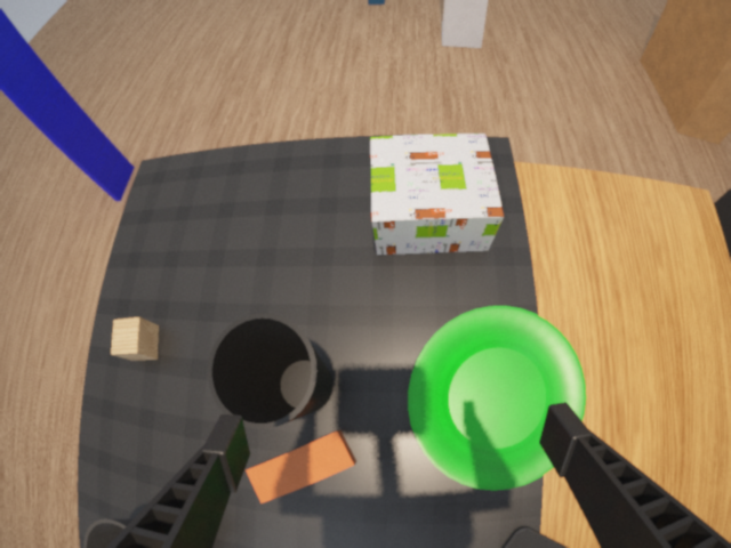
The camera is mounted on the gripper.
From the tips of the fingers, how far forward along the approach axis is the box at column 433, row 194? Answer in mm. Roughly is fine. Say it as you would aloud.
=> one hundred eighty-four millimetres
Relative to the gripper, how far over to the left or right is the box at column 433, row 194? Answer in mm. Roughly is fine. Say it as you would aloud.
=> right by forty-one millimetres
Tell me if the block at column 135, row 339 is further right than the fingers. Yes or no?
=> no
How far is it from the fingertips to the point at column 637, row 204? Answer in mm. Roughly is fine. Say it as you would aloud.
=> three hundred seventy-three millimetres
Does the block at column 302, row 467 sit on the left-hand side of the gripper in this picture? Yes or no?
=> yes
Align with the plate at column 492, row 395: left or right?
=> right
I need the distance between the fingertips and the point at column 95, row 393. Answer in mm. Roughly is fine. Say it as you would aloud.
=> three hundred fifty-three millimetres
